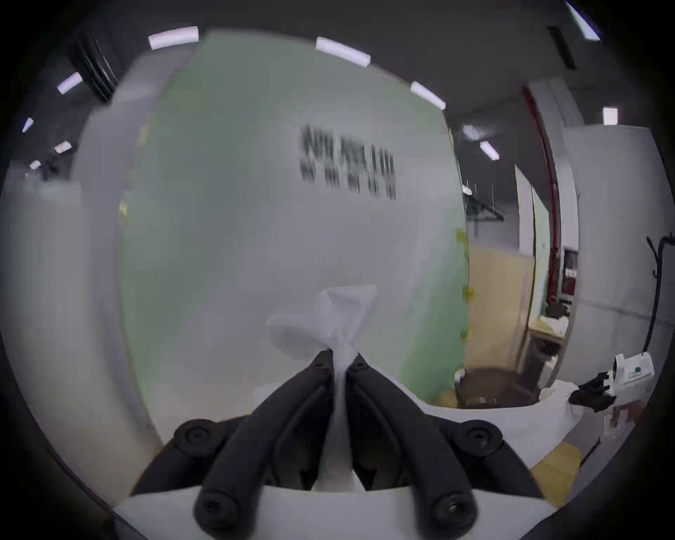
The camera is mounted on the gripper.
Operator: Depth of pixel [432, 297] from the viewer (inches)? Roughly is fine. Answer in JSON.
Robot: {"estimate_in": 27}
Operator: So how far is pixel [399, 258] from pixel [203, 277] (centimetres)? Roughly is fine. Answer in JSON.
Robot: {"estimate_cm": 55}
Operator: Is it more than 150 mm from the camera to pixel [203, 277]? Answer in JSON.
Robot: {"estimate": true}
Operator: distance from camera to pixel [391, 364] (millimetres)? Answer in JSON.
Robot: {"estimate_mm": 597}
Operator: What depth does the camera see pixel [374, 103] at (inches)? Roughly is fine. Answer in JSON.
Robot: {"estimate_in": 23}
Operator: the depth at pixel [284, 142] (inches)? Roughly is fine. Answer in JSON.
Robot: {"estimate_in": 18}
